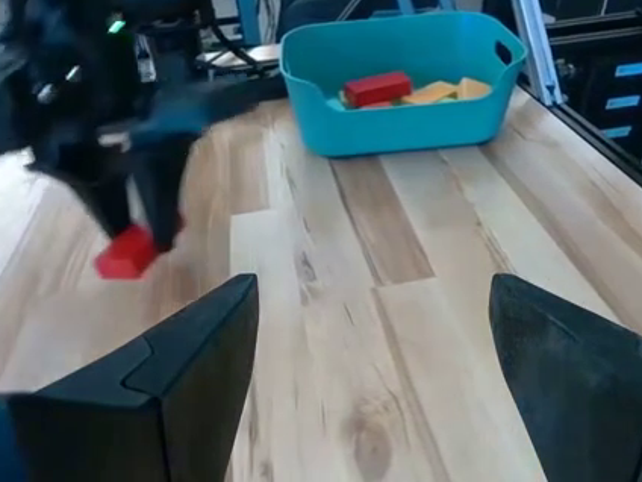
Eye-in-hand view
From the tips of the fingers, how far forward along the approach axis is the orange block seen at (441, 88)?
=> 41.6 cm
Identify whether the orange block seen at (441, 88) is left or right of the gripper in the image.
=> right
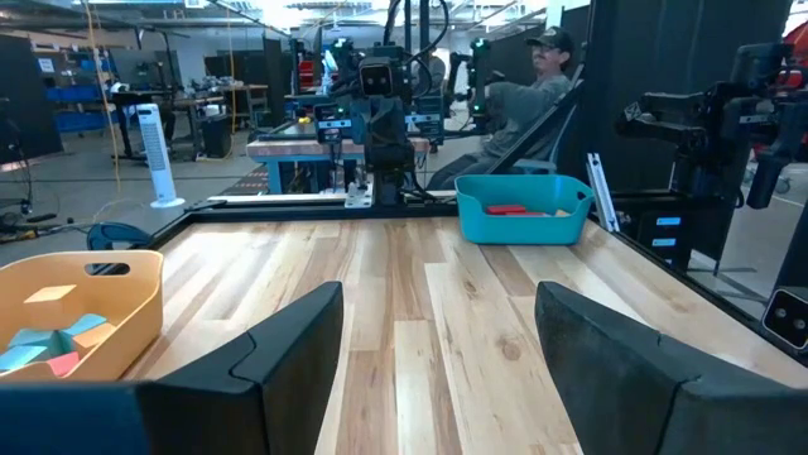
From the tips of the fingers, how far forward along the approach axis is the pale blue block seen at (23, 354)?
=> 18.3 cm
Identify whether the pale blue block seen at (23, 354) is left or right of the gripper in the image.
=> left
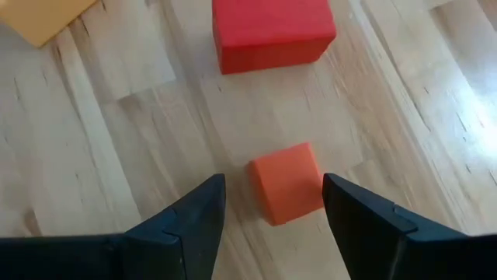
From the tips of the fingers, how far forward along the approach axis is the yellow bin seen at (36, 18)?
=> 4.2 cm
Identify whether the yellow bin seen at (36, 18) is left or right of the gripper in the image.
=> left
